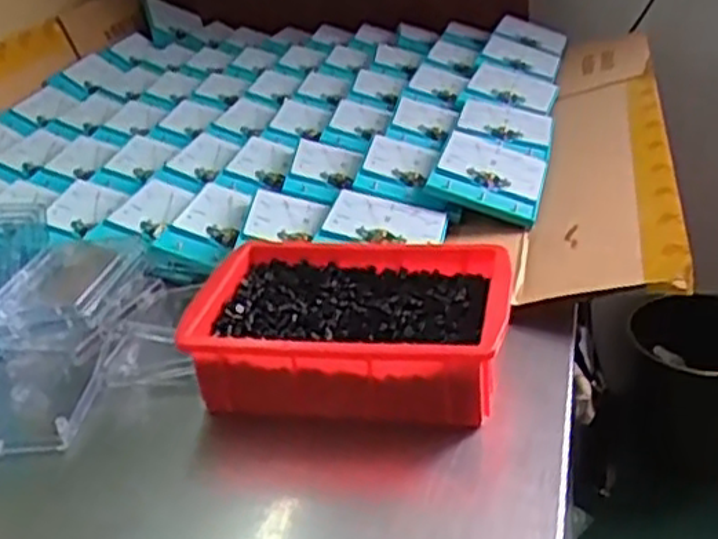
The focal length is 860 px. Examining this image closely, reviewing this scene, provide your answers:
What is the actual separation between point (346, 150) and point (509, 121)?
171 mm

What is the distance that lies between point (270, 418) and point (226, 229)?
20.8 cm

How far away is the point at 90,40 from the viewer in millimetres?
1100

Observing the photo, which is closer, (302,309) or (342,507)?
(342,507)

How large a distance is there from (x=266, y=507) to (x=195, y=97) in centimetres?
63.3

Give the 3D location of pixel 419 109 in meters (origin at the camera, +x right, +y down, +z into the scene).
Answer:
(0.063, -0.167, 0.892)

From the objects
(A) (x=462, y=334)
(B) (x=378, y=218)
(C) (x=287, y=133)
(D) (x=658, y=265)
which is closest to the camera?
(A) (x=462, y=334)

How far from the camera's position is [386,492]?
499 millimetres

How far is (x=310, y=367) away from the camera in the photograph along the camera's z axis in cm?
51.8

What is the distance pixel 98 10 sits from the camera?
113.5 cm

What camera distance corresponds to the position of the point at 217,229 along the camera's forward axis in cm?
69.5

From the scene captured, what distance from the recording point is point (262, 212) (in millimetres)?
693

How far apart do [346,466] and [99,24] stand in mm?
824

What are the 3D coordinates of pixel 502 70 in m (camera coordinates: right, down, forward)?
(0.166, -0.230, 0.986)

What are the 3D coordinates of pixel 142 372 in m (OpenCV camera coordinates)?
(-0.149, 0.071, 0.597)

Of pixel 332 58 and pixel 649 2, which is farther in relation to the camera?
pixel 649 2

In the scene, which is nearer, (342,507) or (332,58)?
(342,507)

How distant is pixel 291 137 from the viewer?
84.4cm

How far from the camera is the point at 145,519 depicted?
18.89 inches

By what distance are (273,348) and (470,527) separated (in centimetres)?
15.5

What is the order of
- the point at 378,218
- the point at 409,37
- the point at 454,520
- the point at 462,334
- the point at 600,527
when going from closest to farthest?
the point at 454,520
the point at 462,334
the point at 378,218
the point at 409,37
the point at 600,527

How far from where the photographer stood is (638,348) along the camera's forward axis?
140.1cm

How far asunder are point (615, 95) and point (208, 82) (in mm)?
482
